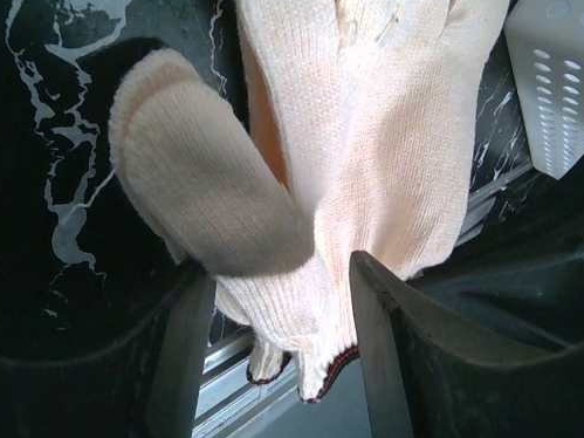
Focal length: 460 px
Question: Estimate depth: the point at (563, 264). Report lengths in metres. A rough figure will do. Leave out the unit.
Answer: 0.18

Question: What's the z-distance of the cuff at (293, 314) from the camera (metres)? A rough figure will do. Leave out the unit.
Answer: 0.15

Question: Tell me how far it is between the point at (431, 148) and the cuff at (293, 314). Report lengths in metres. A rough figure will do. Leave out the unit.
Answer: 0.07

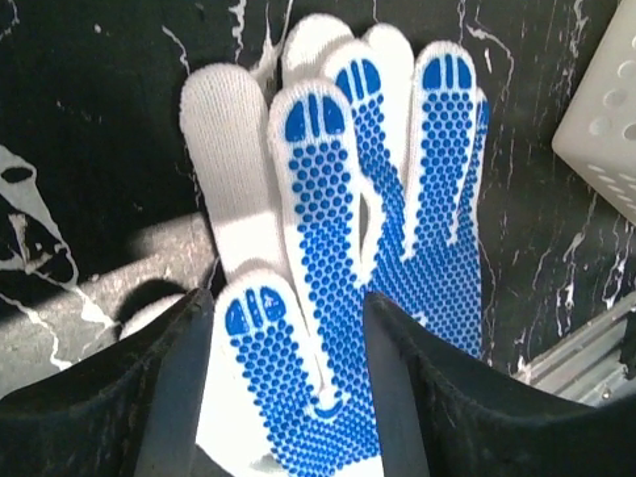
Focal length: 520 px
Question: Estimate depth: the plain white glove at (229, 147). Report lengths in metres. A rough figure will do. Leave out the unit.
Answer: 0.16

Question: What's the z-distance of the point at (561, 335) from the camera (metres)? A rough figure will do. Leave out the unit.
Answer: 0.36

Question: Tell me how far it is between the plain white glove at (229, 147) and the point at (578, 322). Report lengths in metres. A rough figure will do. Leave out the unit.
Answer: 0.31

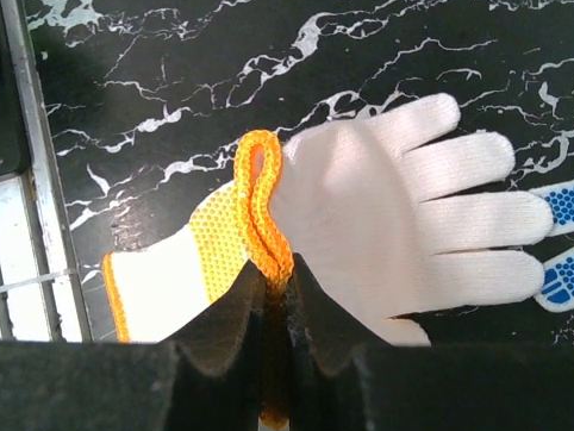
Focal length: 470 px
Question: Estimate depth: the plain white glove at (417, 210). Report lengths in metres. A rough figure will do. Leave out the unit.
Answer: 0.26

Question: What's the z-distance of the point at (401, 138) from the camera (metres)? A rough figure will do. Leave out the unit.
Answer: 0.27

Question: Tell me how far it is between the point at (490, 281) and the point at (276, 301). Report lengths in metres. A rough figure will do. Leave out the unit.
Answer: 0.18

